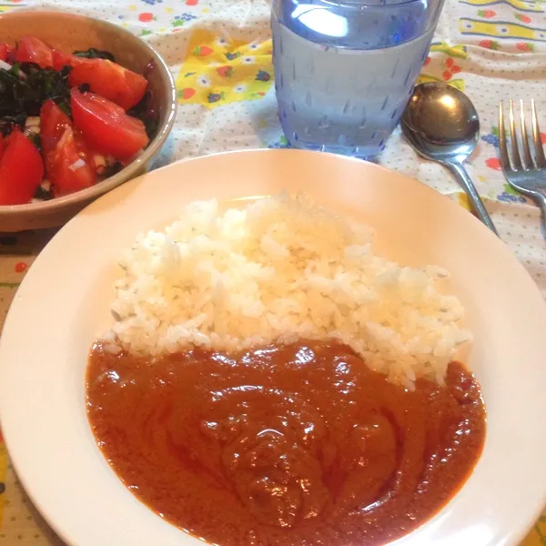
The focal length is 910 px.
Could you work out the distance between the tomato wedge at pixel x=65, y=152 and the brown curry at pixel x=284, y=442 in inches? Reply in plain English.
The Euclidean distance from the tomato wedge at pixel x=65, y=152 to the brown curry at pixel x=284, y=442 measures 7.2 in.

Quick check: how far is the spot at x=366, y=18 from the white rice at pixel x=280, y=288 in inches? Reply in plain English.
The direct distance between the spot at x=366, y=18 and the white rice at pixel x=280, y=288 works out to 5.7 in.

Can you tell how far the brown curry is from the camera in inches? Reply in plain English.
Measured from the camera, the brown curry is 15.1 in away.

